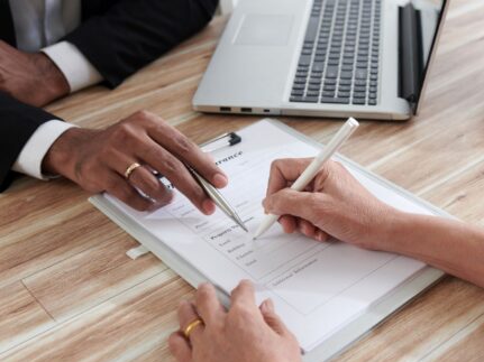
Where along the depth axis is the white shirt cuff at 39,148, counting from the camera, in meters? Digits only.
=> 1.054
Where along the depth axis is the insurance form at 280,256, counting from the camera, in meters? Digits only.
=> 0.957
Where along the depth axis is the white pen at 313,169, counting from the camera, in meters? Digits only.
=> 0.965
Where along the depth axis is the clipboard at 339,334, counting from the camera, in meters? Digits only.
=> 0.884
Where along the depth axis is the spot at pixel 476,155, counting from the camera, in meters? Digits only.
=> 1.110
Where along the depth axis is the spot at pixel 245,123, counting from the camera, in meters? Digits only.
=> 1.156
